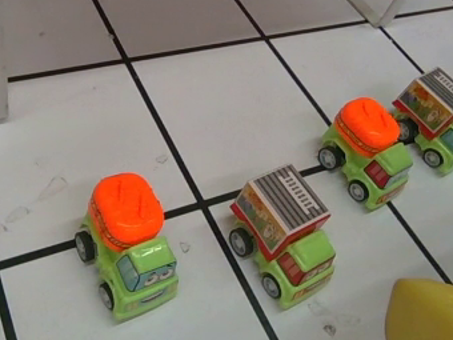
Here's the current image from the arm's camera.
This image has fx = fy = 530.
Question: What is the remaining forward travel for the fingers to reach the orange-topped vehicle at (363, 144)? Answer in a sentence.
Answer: The gripper's remaining advance to be level with the orange-topped vehicle at (363, 144) is 0.162 metres.

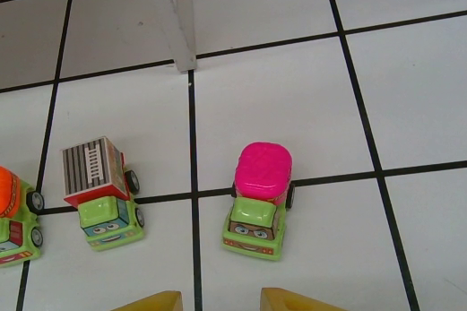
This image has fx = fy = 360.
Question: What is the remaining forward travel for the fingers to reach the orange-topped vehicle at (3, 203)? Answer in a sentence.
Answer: The gripper's remaining advance to be level with the orange-topped vehicle at (3, 203) is 0.090 metres.

